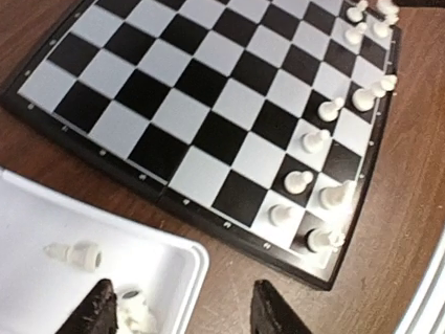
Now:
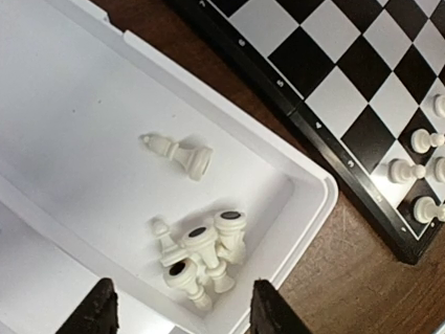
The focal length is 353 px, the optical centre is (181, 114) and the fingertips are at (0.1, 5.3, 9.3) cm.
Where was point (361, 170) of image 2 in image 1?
[240, 227]
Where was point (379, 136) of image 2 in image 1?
[250, 193]
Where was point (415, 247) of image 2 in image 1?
[323, 275]
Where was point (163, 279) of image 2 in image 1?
out of view
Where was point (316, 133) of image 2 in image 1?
[186, 208]
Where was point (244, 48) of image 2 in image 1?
[105, 157]
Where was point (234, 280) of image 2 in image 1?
out of view
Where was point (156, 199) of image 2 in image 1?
[68, 294]
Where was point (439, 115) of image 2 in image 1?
[310, 152]
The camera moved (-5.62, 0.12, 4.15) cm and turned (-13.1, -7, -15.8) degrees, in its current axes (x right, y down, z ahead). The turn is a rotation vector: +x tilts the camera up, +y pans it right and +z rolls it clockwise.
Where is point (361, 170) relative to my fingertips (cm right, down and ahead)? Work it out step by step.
Match in image 1: (240, 227)
Lens distortion: too large to triangulate
Depth by eye ≈ 19.2 cm
Right of the camera ≈ 10.9 cm
Down from the camera ≈ 3.4 cm
From the fingertips = (right, down, depth) − fingertips = (10.9, 3.4, 19.2) − (0.1, 5.3, 9.3) = (10.8, -1.9, 9.9) cm
Between the fingers? no
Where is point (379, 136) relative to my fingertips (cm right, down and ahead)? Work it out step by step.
Match in image 1: (250, 193)
Lens distortion: too large to triangulate
Depth by eye ≈ 19.6 cm
Right of the camera ≈ 12.3 cm
Down from the camera ≈ 1.4 cm
From the fingertips = (right, down, depth) − fingertips = (12.3, 1.4, 19.6) − (0.1, 5.3, 9.3) = (12.2, -3.9, 10.3) cm
Between the fingers? no
